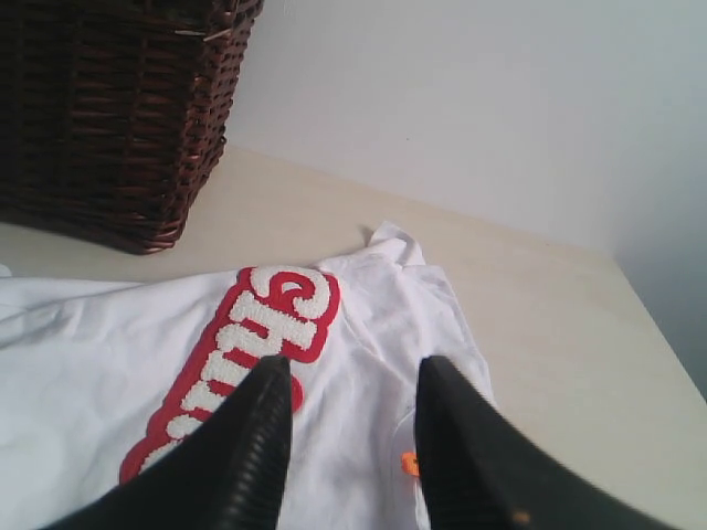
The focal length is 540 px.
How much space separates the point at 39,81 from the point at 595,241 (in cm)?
67.2

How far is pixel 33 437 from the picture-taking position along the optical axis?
309 millimetres

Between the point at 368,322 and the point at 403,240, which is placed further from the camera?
the point at 403,240

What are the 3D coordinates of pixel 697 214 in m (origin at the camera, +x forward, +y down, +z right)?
(0.715, -0.036, 0.450)

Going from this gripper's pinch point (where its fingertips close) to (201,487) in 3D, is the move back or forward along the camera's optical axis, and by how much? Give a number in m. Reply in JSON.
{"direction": "back", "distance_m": 0.051}

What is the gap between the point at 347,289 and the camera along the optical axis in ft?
1.705

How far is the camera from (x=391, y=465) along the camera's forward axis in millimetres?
375

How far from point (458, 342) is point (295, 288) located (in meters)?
0.164

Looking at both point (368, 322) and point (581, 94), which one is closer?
point (368, 322)

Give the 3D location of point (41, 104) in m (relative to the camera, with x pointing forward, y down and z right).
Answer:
(0.403, -0.101, -0.227)

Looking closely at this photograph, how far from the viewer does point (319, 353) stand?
0.437m

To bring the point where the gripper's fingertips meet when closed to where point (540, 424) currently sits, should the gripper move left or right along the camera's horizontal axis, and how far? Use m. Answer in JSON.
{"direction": "right", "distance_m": 0.156}

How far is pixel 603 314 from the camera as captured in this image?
25.13 inches

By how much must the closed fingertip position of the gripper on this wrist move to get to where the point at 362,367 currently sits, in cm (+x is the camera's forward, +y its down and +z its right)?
(32.7, 6.9, 0.8)

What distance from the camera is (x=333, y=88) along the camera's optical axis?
653mm

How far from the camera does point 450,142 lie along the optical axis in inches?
26.84

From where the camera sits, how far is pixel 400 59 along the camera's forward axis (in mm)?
626

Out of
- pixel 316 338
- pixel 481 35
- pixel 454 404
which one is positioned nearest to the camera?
pixel 454 404

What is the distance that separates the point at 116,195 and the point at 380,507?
0.316 metres

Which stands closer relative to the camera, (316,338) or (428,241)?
(316,338)

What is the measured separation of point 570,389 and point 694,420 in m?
0.134

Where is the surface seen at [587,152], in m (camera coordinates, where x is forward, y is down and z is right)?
(0.676, -0.111, 0.290)

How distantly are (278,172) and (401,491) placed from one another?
16.70 inches

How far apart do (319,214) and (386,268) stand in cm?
11.4

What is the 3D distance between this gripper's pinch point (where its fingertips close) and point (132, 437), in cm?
26.1

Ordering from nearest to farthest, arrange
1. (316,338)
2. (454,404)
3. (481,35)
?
(454,404) < (316,338) < (481,35)

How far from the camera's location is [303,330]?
17.67 inches
